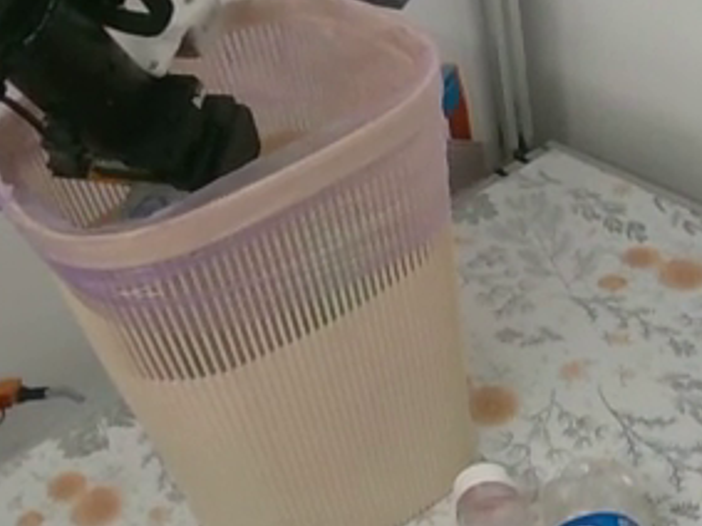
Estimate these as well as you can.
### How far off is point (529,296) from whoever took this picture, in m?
0.823 metres.

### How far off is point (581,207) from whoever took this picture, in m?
0.906 metres.

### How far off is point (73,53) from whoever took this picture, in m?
0.465 metres.

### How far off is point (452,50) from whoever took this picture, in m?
0.973 metres.

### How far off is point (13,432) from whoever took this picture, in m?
0.872 metres.

